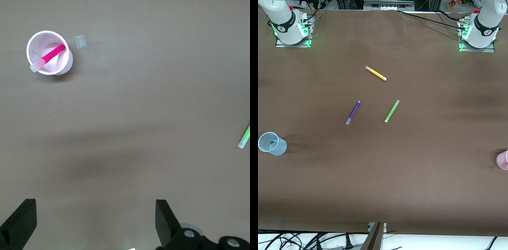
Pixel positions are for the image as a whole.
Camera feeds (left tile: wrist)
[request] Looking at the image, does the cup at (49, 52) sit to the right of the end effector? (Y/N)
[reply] N
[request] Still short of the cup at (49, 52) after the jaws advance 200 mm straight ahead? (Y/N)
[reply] Y
